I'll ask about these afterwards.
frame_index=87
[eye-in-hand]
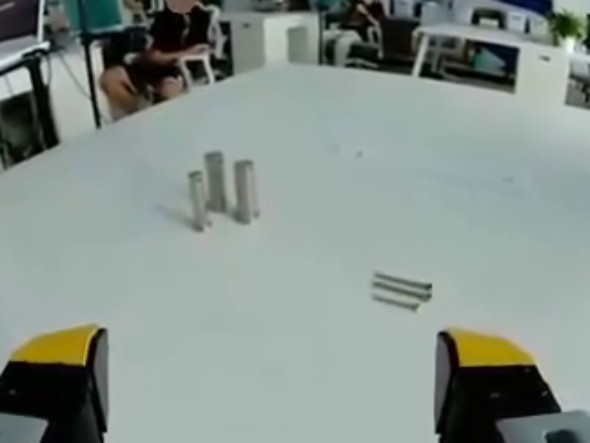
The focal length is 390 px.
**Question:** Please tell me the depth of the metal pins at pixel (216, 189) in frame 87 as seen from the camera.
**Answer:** Estimated at 41 cm.

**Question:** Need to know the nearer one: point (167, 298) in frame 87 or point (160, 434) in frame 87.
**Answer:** Looks like point (160, 434) in frame 87.

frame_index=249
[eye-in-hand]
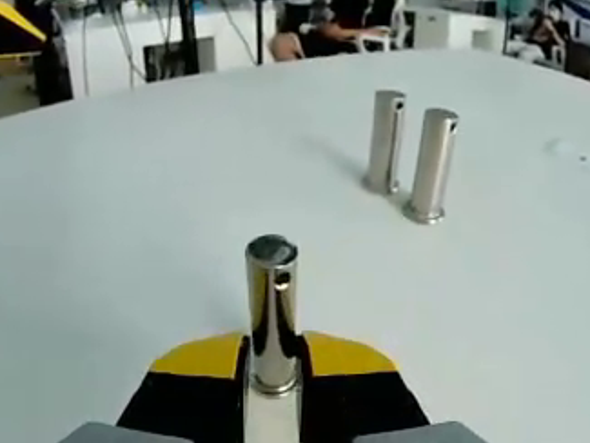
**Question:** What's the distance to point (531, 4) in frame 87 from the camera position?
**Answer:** I'd say 357 cm.

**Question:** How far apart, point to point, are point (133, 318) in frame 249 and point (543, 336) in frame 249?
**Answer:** About 18 cm, straight-line.

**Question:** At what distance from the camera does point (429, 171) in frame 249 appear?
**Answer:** Around 21 cm.

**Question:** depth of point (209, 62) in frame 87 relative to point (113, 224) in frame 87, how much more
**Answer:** Just about 205 cm.

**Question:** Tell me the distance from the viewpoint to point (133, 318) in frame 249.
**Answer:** Approximately 15 cm.

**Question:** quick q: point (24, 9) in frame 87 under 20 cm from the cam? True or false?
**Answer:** false

